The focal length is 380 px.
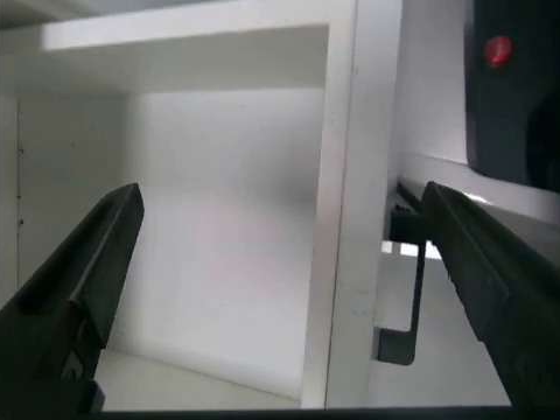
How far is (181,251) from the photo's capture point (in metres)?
0.365

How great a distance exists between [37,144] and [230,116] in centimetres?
24.7

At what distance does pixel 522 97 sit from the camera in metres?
0.409

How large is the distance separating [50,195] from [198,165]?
0.197 meters

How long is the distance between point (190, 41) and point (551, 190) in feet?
1.289

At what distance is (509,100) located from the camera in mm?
410

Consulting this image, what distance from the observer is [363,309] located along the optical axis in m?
0.185

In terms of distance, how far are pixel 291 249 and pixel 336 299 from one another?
143mm

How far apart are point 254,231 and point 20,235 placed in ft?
1.000

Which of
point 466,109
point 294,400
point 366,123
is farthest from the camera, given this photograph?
point 466,109

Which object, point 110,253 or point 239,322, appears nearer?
point 110,253

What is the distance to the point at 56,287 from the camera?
0.257ft

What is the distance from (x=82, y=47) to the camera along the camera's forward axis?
22.6 centimetres

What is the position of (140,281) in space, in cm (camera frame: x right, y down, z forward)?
(-14.6, 7.5, 38.0)

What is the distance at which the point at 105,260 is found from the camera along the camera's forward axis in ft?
0.296

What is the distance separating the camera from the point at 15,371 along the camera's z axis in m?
0.060

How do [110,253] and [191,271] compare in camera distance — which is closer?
[110,253]

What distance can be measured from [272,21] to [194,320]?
0.915 ft

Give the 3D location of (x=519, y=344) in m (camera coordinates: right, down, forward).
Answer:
(0.053, 0.030, 0.085)

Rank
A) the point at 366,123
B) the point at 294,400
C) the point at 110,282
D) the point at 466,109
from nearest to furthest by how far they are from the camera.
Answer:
1. the point at 110,282
2. the point at 366,123
3. the point at 294,400
4. the point at 466,109

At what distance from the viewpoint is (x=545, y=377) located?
79 millimetres

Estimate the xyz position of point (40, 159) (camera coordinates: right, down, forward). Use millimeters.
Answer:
(-279, -59, 415)
